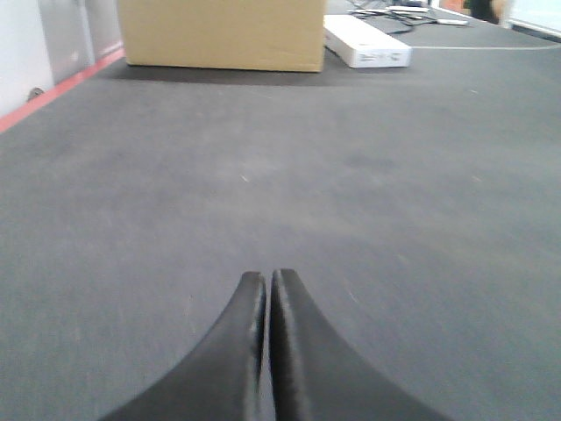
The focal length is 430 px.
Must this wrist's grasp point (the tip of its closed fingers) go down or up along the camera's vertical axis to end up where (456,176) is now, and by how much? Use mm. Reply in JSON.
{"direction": "up", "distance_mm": 48}

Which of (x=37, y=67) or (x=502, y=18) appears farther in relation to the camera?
(x=502, y=18)

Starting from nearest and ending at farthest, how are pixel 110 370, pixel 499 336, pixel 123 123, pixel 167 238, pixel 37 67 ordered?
pixel 110 370 < pixel 499 336 < pixel 167 238 < pixel 123 123 < pixel 37 67

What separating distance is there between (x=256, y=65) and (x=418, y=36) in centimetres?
75.9

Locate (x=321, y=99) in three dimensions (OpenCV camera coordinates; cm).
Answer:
(9.7, -17.4, 82.7)

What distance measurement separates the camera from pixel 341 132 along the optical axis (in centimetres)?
67.6

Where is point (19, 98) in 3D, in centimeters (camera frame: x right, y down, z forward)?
(-49.5, -18.2, 86.2)

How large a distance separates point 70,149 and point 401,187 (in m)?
0.439

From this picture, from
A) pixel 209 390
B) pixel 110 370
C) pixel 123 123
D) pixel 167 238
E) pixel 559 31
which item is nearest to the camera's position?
pixel 209 390

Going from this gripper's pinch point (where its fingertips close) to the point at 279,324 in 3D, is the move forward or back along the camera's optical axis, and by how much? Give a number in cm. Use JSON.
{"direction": "back", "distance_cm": 2.2}

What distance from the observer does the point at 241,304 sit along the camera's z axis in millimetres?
96

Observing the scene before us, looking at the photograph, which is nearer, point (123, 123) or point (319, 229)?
point (319, 229)

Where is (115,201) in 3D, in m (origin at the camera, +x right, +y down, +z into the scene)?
(-0.169, 0.011, 0.473)

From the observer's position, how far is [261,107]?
783 mm

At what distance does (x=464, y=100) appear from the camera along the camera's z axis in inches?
32.84

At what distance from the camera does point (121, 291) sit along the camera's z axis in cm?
34.8

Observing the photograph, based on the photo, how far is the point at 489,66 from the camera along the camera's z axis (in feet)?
3.621

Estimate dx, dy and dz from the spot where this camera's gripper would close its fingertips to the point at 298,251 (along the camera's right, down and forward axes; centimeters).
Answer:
(2.5, 2.6, 27.8)

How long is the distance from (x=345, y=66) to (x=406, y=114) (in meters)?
0.371

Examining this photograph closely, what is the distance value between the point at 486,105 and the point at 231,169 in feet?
1.747

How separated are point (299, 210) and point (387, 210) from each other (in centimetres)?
9.5

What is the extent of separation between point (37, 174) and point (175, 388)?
53.6cm

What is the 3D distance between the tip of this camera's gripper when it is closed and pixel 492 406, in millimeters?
222

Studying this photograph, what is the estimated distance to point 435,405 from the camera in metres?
0.265

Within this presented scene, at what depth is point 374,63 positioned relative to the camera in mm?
1057

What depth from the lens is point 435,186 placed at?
516 millimetres

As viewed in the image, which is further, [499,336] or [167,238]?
[167,238]
